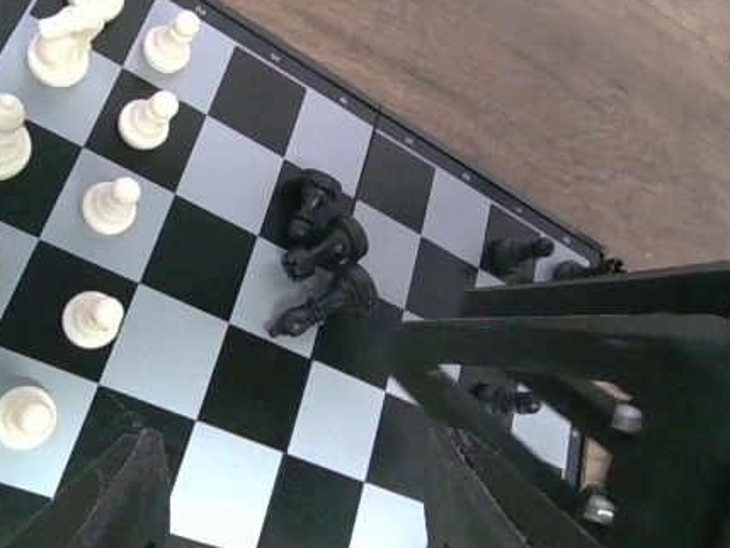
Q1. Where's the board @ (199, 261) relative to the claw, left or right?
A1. Left.

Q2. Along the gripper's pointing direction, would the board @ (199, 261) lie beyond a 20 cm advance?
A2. No.

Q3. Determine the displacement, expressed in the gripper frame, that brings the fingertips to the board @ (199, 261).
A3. Left 3.1 cm, down 2.8 cm and forward 11.8 cm.

